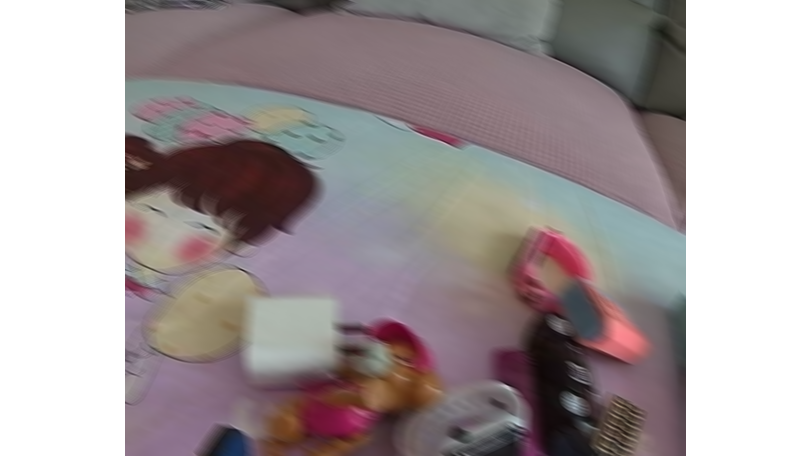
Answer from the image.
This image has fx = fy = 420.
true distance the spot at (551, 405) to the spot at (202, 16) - 96.1 cm
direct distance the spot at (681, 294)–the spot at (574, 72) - 60.1 cm
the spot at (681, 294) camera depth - 28.0 cm
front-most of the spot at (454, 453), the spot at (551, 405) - the spot at (454, 453)
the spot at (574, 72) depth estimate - 74.8 cm
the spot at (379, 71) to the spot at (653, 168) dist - 37.7 cm
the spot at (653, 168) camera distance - 49.5 cm
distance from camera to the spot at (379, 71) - 51.2 cm
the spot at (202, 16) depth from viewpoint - 76.5 cm
